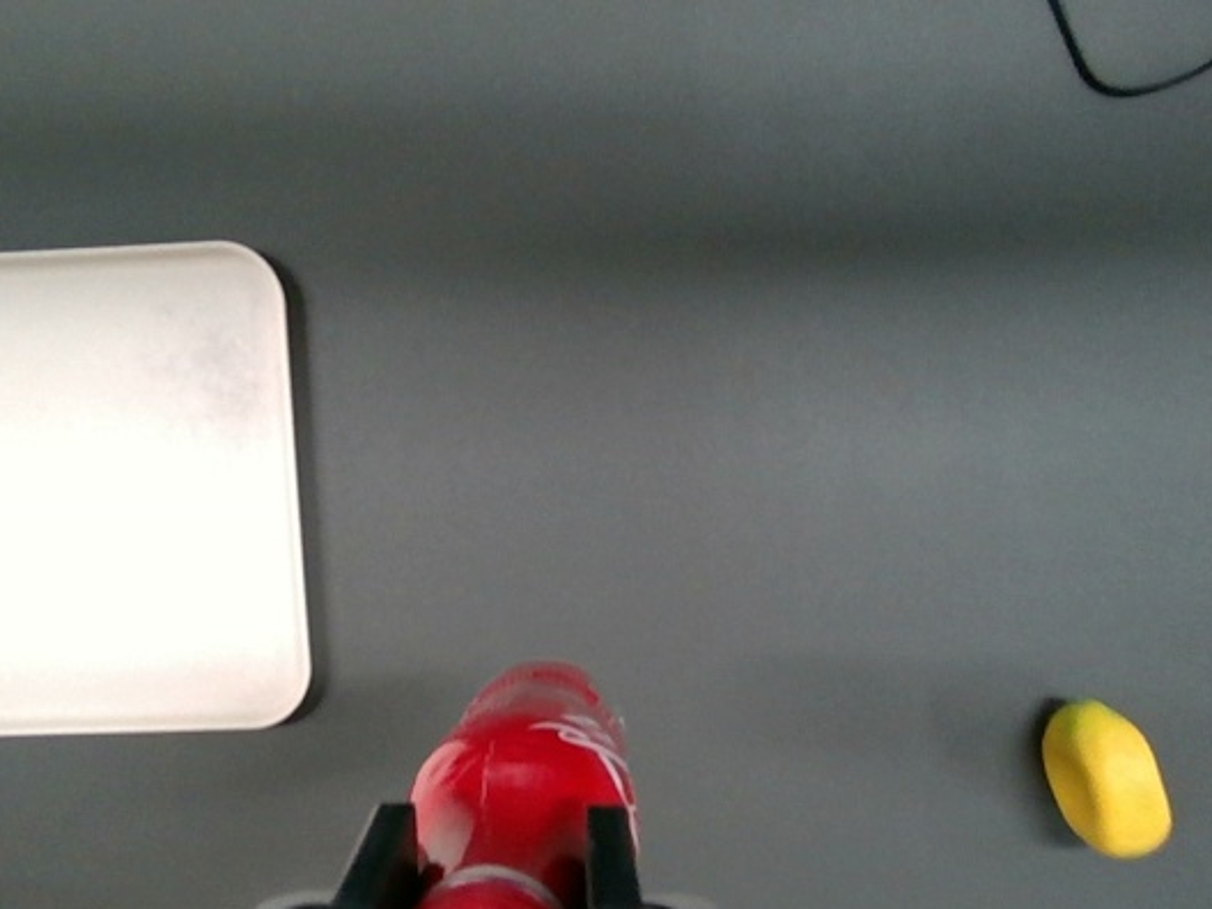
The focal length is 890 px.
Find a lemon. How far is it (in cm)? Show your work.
Position in the image: (1105, 779)
Opposite edges: (1078, 701), (1131, 860)
Apparent span = sqrt((1131 - 1078)^2 + (860 - 701)^2) = 168 px
True span ≈ 8.4 cm
Depth = focal length * true span / apparent span = 890 * 8.4 / 168 = 44.5 cm
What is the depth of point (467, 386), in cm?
48.3
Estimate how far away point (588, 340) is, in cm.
48.0
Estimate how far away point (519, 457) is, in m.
0.49
